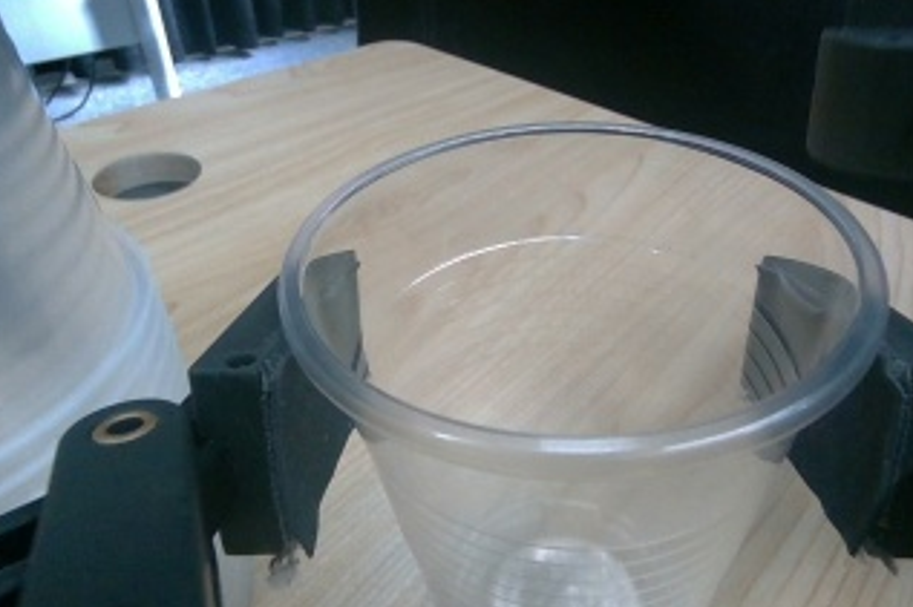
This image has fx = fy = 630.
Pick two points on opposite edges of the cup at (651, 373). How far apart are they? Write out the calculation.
Physical size ≈ 6.2 cm
Endpoints: (306, 373), (862, 373)
Size in the image = 862 - 306 = 556 px
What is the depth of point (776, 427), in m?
0.06
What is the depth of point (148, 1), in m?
1.40
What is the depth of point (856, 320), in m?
0.07
